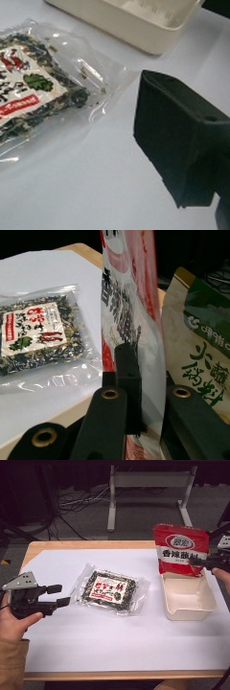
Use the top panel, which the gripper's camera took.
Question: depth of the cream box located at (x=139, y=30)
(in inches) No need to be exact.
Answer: 17 in

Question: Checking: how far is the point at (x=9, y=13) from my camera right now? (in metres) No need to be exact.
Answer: 0.42 m

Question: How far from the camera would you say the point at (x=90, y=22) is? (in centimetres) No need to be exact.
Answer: 45 cm

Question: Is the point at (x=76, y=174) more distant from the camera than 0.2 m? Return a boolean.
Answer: true

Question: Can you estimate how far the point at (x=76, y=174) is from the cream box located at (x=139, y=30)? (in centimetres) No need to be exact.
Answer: 23 cm

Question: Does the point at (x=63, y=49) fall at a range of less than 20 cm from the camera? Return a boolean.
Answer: false

